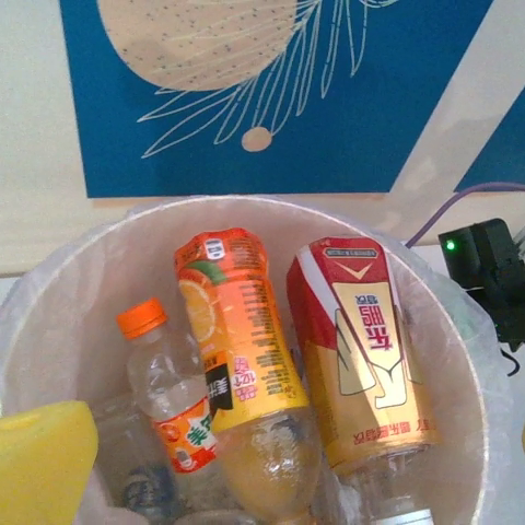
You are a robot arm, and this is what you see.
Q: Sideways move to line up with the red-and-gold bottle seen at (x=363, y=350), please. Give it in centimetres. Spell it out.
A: right by three centimetres
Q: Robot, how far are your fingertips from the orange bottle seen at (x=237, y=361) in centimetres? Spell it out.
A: seventeen centimetres
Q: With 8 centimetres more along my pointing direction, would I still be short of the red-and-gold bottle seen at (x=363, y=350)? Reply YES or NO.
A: YES
